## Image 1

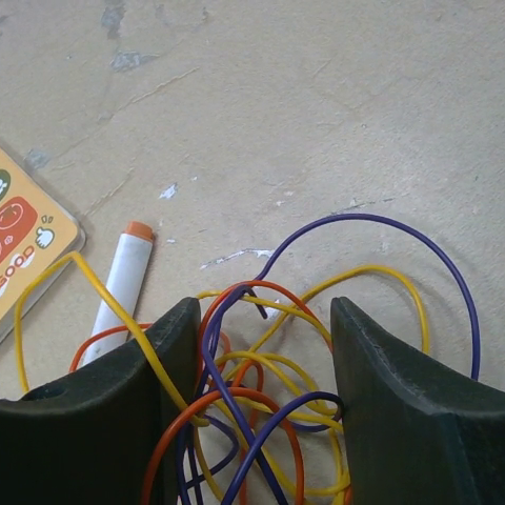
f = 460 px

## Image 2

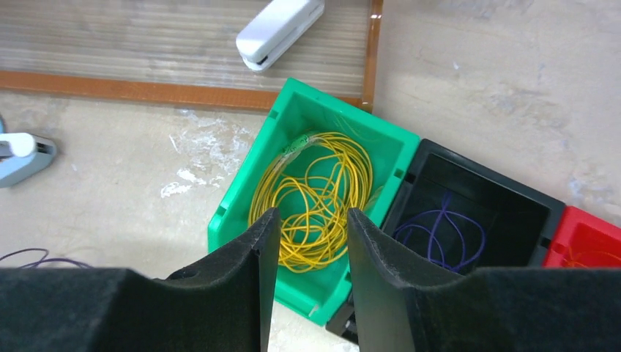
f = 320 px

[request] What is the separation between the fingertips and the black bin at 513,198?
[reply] About 19.2 cm from the black bin at 513,198.
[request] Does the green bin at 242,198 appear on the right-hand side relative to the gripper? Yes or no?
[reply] No
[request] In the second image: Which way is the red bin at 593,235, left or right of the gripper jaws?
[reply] Right.
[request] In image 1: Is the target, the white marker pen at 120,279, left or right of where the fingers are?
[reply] I'd say left.
